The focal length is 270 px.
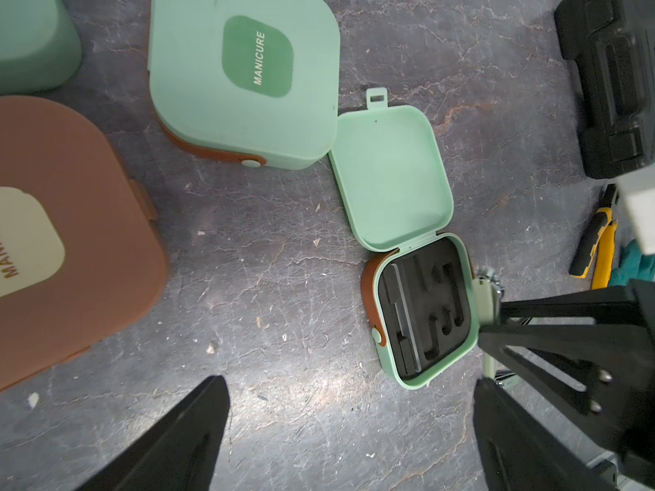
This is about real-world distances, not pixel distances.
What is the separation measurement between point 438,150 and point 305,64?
0.145m

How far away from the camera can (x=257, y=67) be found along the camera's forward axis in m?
0.165

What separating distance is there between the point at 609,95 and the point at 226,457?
544mm

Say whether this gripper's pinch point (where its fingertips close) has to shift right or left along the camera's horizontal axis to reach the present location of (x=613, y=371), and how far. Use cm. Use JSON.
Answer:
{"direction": "right", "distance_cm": 13.1}

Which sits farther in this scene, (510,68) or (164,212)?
(510,68)

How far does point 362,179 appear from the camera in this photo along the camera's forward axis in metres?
0.224

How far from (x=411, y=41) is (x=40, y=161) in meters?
0.274

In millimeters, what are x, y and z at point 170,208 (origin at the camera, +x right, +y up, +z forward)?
(-93, 21, 172)

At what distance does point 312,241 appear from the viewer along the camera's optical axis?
0.207 meters

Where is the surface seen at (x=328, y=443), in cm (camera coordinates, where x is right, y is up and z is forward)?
(0.2, -14.0, 21.1)

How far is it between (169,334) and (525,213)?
370 millimetres

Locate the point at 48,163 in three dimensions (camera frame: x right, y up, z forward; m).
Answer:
(-0.122, 0.034, 0.129)

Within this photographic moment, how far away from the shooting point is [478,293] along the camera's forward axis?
175 mm

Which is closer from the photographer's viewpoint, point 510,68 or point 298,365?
point 298,365

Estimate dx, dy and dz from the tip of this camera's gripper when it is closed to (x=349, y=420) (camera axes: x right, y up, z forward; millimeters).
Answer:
(11, -81, 122)

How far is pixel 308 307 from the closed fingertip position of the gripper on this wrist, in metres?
0.111

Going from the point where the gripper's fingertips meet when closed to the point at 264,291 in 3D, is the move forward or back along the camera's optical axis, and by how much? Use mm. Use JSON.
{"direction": "forward", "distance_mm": 97}

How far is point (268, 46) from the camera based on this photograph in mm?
167

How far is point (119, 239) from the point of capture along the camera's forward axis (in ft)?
0.456

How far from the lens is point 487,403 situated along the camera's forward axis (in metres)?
0.084

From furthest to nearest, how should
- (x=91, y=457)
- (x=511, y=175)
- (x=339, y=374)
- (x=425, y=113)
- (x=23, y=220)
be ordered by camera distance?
(x=511, y=175)
(x=425, y=113)
(x=339, y=374)
(x=91, y=457)
(x=23, y=220)

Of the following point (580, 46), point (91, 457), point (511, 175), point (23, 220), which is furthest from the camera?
point (580, 46)

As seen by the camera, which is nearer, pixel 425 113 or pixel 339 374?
pixel 339 374

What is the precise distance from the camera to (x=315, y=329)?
207 mm

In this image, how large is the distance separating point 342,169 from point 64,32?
0.161m

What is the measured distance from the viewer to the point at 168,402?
0.563ft

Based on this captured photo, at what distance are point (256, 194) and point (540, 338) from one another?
19.3cm
